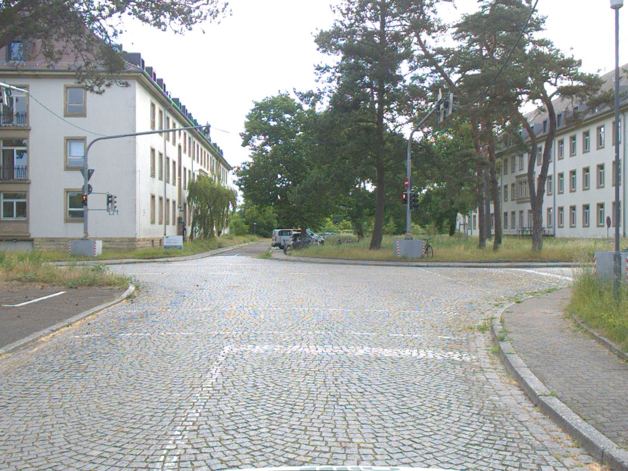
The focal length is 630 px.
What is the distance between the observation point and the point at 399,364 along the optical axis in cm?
744

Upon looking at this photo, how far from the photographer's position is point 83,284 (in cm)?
1629

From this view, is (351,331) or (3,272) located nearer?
(351,331)

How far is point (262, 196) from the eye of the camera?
52.2 metres

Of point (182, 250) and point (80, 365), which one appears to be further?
point (182, 250)

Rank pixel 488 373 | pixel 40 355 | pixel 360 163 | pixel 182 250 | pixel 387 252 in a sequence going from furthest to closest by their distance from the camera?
pixel 182 250, pixel 387 252, pixel 360 163, pixel 40 355, pixel 488 373

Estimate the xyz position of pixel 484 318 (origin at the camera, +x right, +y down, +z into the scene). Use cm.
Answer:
(318, 147, 1182)

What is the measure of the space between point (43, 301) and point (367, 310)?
6.85 m

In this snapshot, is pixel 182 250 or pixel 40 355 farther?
pixel 182 250

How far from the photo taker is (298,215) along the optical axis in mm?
54656

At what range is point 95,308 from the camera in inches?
498

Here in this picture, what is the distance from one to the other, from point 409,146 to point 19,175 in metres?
27.0

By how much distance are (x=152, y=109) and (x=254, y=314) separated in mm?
41581

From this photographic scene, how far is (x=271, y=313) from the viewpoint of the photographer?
11793 mm

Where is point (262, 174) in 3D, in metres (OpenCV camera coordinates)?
(-4.35, -4.90, 53.44)

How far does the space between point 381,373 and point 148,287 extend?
12120mm

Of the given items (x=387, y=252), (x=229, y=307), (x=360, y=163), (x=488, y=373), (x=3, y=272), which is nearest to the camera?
(x=488, y=373)

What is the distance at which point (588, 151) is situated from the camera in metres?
62.3

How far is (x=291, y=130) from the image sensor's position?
2067 inches

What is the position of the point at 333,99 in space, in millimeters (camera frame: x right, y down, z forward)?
(1160, -7777, 37908)

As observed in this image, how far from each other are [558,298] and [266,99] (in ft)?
146

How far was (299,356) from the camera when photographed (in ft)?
25.3

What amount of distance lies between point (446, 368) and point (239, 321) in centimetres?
430
